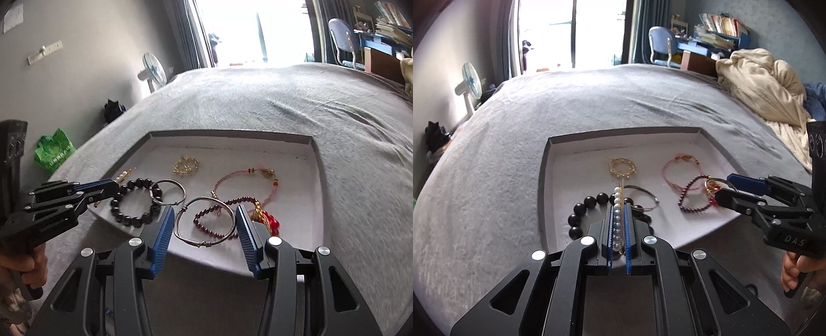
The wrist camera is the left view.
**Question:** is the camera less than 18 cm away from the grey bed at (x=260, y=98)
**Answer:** No

